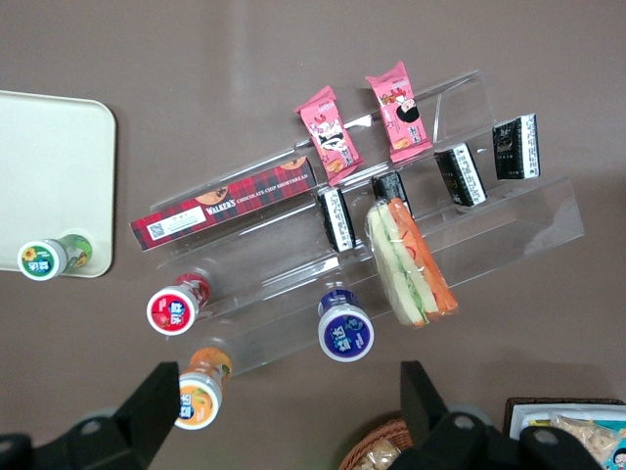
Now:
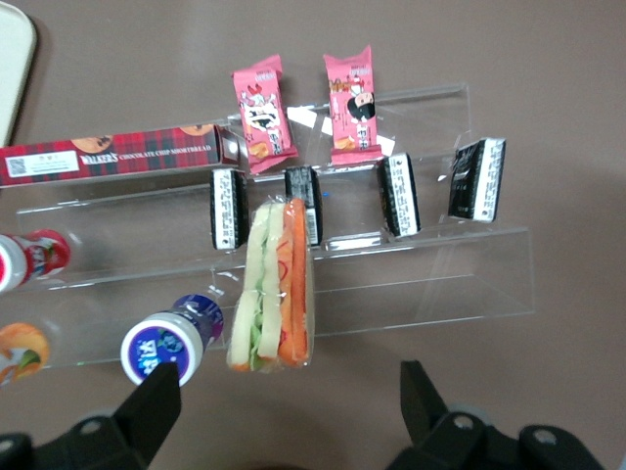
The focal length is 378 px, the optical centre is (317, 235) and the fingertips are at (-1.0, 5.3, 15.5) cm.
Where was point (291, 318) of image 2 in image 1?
[435, 283]
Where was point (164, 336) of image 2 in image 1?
[348, 320]
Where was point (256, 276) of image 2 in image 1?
[395, 261]
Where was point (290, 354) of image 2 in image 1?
[445, 306]
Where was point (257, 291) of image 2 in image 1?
[402, 271]
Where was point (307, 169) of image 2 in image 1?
[394, 174]
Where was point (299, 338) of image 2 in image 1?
[447, 294]
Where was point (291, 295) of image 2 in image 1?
[428, 267]
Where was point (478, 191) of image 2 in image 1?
[524, 156]
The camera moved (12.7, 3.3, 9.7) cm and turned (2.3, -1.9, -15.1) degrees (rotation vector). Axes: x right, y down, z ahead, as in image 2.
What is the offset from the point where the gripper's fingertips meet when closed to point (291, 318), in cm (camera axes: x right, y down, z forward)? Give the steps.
Same point in image 1: (435, 283)
Lens distortion: small
With the camera's turn undone = (435, 283) rotated by (-2.3, 1.9, 15.1) degrees = (431, 330)
Shift in x = 431 - 291 = 140 px
Pixels from centre = 431 - 317 = 114 px
Depth = (focal length × move right - pixels from centre × move ahead) / shift = (378 × 12.7 - 114 × 9.7) / 140 = (4800.6 - 1105.8) / 140 = 3694.8 / 140 = 26.4 cm
Right of the camera = (x - centre x) × depth / focal length = (291 - 317) × 26.4 / 378 = -1.8 cm
Down from the camera = (y - centre y) × depth / focal length = (318 - 235) × 26.4 / 378 = 5.8 cm
Offset = (right, down, depth) - fingertips = (-1.8, 5.8, 26.4) - (-1.0, 5.3, 15.5) = (-0.8, 0.5, 10.9) cm
Between the fingers? no
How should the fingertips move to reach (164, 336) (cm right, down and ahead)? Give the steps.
Same point in image 1: (348, 320)
Lens distortion: small
With the camera's turn undone = (348, 320) rotated by (-2.3, 1.9, 15.1) degrees = (335, 343)
Shift in x = 335 - 164 = 171 px
Pixels from centre = 335 - 317 = 18 px
Depth = (focal length × move right - pixels from centre × move ahead) / shift = (378 × 12.7 - 18 × 9.7) / 171 = (4800.6 - 174.6) / 171 = 4626 / 171 = 27.1 cm
Right of the camera = (x - centre x) × depth / focal length = (164 - 317) × 27.1 / 378 = -11.0 cm
Down from the camera = (y - centre y) × depth / focal length = (336 - 235) × 27.1 / 378 = 7.2 cm
Offset = (right, down, depth) - fingertips = (-11.0, 7.2, 27.1) - (-1.0, 5.3, 15.5) = (-10.0, 1.9, 11.6) cm
Between the fingers? no
